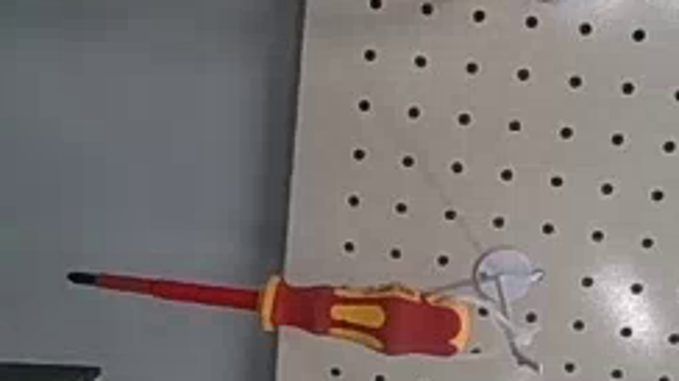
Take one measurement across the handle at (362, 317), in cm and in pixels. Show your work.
True span ≈ 9.6 cm
Endpoints: (262, 313), (468, 323)
Apparent span = sqrt((468 - 262)^2 + (323 - 313)^2) = 206 px
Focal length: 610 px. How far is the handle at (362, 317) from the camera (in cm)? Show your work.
Distance = focal length * true span / apparent span = 610 * 9.6 / 206 = 28.4 cm
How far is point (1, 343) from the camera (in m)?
0.45
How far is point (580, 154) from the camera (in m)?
0.34
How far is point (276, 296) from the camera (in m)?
0.29
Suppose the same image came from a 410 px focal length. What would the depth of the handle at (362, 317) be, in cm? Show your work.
Distance = focal length * true span / apparent span = 410 * 9.6 / 206 = 19.1 cm
